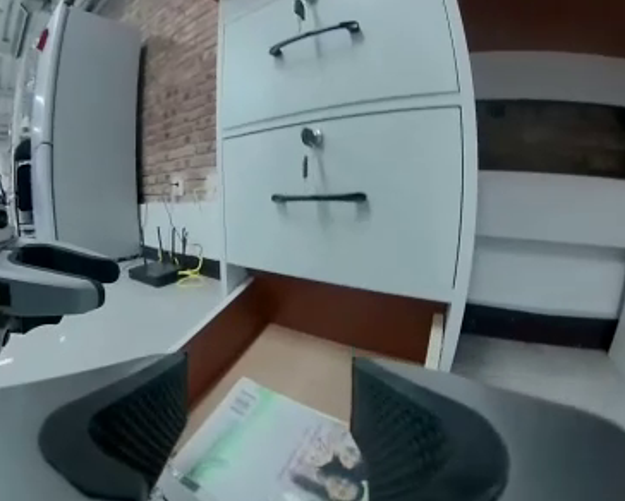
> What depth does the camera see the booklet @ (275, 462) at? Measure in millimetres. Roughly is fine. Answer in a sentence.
The camera sees the booklet @ (275, 462) at a depth of 242 mm.
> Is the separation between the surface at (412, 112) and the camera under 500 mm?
yes
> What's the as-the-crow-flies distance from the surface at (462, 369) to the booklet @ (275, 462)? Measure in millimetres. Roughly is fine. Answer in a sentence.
Between the surface at (462, 369) and the booklet @ (275, 462), the distance is 479 mm.
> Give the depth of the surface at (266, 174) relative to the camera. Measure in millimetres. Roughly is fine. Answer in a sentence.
The distance from the camera to the surface at (266, 174) is 316 mm.
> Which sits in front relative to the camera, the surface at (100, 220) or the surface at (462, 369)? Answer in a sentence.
The nearer to the camera, of the surface at (100, 220) and the surface at (462, 369), is the surface at (462, 369).
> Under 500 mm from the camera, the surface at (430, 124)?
yes
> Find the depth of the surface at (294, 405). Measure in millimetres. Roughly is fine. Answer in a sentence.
The estimated depth of the surface at (294, 405) from the camera is 305 mm.
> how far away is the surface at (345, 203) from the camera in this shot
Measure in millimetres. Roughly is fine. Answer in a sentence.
The surface at (345, 203) has a depth from the camera of 279 mm.
